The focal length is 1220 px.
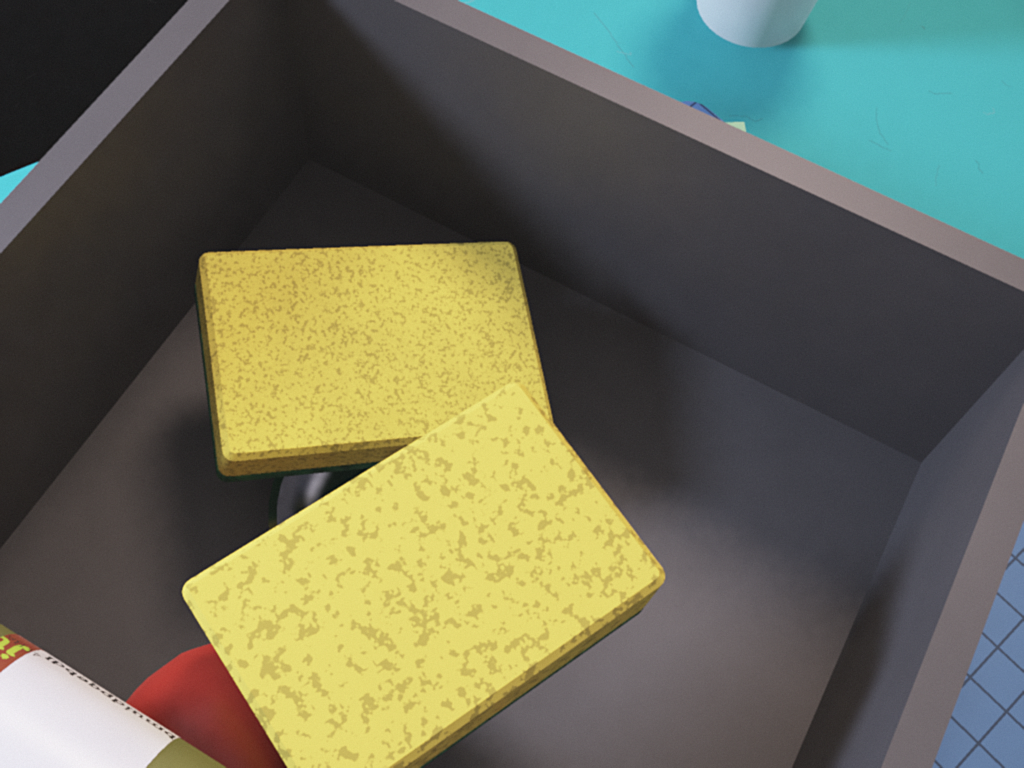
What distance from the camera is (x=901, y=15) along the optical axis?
57.9 cm

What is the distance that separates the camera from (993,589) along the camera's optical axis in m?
0.324

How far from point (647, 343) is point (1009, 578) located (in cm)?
16.1

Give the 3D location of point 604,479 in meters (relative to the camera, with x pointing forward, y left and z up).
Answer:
(0.459, -0.035, -0.036)

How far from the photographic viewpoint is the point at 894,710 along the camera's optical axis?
317mm

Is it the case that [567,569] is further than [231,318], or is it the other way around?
[231,318]

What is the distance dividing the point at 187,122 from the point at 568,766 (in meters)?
0.252

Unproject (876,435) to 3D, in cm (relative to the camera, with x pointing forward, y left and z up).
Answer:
(47.0, -14.0, -2.0)

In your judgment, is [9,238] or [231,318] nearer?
[9,238]

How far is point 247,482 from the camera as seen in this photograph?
0.450m

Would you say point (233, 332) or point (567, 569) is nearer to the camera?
point (567, 569)

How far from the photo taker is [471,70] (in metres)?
0.415

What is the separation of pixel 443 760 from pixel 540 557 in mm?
121

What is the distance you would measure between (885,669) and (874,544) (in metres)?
0.108

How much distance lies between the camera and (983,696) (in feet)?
1.420

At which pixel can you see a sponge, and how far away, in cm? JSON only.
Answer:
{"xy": [354, 350], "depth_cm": 41.2}

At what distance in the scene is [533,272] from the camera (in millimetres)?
498

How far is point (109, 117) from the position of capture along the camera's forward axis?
0.377 metres
